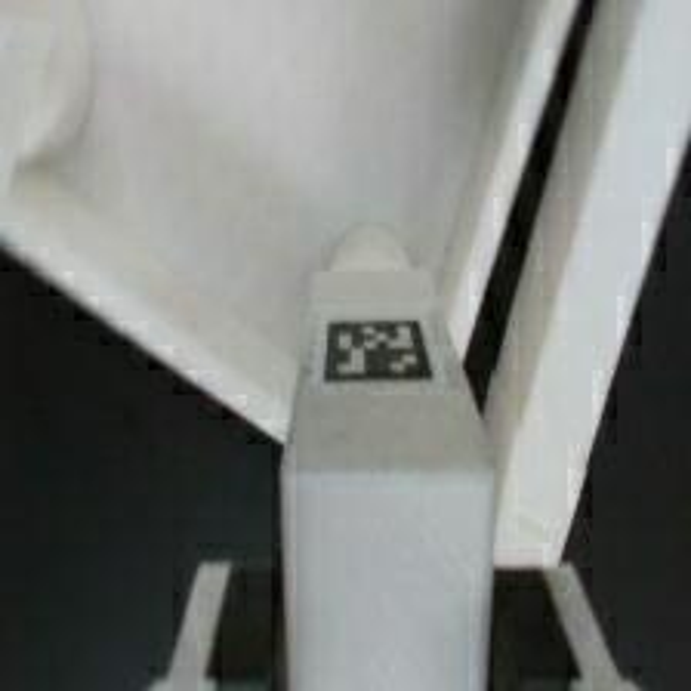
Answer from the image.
**Question:** Please report the distance between the lens and the surface at 205,510. Reply in plain English.
**Answer:** 183 millimeters or so.

**Question:** Estimate, in the real 3D scene, the distance from the surface at 519,257 to the surface at 661,603. Reply in plain English.
**Answer:** That's roughly 92 millimeters.

**Question:** Please report the distance between the lens and the surface at 424,257. Reply in plain English.
**Answer:** Close to 162 millimeters.

**Question:** need distance the surface at 229,214 to the surface at 165,479
Reply in plain English.
**Answer:** roughly 63 millimeters

